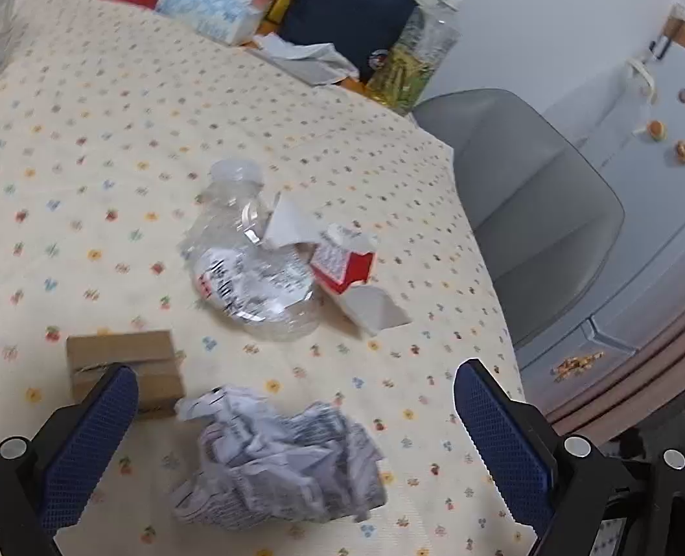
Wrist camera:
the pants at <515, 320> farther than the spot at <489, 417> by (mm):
pants not visible
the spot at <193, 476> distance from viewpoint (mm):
142
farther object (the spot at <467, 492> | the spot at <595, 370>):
spot at <595, 370>
